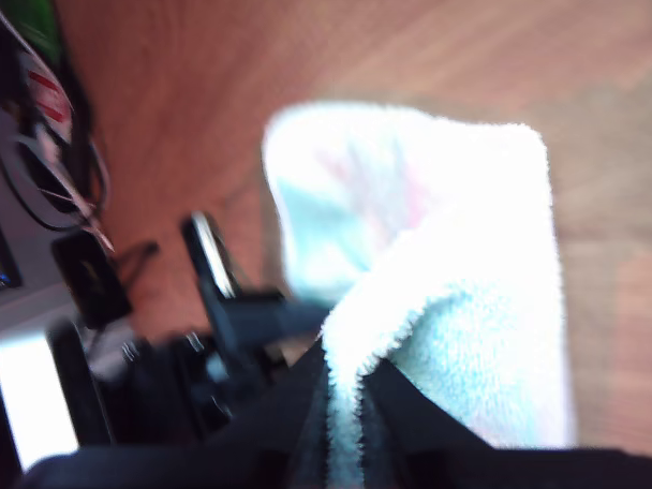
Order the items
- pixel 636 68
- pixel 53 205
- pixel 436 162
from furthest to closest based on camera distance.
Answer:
pixel 53 205 > pixel 436 162 > pixel 636 68

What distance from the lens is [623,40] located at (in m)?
0.119

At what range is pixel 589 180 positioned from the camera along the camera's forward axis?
0.139m

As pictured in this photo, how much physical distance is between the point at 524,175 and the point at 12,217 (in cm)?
91.8

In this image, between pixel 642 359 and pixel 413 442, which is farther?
pixel 642 359

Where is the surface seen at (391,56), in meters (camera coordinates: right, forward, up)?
(0.024, 0.180, 0.069)

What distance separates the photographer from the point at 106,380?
0.823 feet

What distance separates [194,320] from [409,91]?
0.437 metres

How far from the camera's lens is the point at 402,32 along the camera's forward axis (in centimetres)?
17.2

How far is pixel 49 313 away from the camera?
2.921 feet

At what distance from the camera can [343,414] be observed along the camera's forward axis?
0.105m

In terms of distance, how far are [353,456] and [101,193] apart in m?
0.646

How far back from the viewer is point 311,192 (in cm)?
23.7

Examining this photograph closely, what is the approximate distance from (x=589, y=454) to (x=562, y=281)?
0.372ft

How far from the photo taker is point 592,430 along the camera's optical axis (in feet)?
0.559

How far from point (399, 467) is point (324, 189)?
0.543 feet

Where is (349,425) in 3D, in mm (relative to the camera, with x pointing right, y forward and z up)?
(5, 105, -39)

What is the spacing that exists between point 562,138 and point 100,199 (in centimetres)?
66.2

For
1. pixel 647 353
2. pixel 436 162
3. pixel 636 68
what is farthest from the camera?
pixel 436 162

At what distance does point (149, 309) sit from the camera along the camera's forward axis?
0.727 metres

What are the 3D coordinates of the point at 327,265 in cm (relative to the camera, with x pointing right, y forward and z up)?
(0.1, 24.9, -1.1)

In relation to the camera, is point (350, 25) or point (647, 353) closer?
point (647, 353)

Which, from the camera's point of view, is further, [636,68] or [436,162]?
[436,162]
